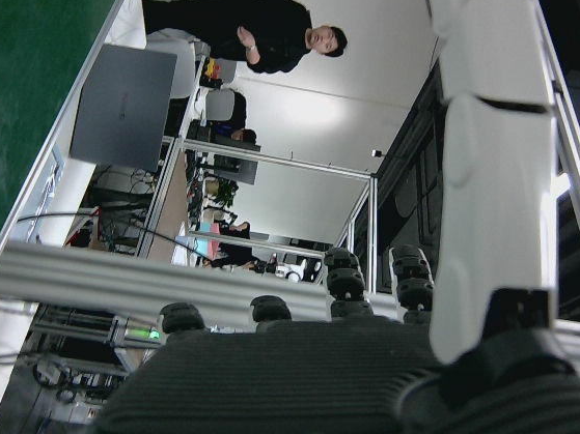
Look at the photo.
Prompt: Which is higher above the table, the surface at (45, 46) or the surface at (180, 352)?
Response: surface at (180, 352)

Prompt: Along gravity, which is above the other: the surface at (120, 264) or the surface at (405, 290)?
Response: surface at (405, 290)

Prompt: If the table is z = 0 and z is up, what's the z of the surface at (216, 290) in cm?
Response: 18.3

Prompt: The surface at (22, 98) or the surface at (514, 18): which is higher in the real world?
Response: surface at (514, 18)

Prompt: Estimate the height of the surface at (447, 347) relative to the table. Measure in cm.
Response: 23.9

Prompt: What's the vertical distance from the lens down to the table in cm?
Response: 20.0

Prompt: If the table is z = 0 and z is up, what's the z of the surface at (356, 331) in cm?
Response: 22.9

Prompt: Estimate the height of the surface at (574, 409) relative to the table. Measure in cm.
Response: 25.1

